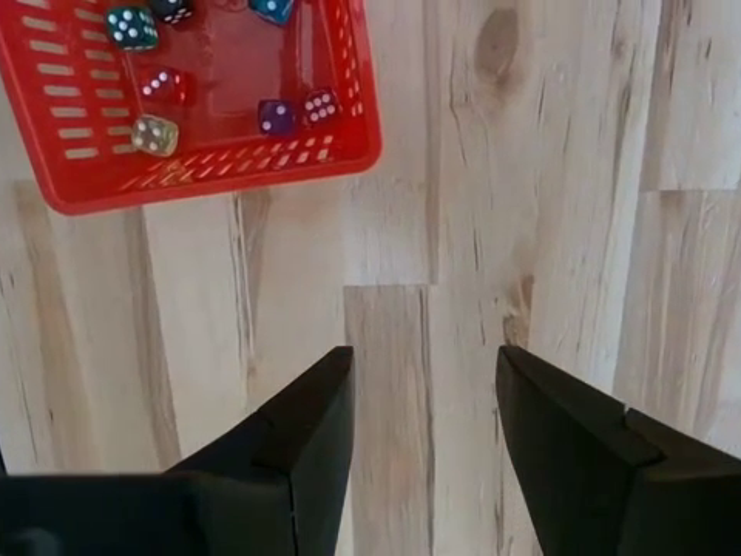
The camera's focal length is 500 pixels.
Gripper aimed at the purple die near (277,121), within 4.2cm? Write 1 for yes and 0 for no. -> 0
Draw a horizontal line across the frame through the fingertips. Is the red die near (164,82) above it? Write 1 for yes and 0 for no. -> 1
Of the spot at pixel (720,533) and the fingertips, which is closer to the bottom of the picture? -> the spot at pixel (720,533)
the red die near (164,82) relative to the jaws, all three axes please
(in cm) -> left by 9.9, up by 5.9, forward by 11.9
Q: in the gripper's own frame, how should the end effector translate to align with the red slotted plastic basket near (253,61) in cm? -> left by 6.4, up by 6.7
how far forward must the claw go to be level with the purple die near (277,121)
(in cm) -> 11.3
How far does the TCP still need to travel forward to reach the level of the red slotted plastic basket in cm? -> 12.6
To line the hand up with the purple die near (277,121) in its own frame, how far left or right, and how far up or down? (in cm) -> left by 5.4, up by 4.4
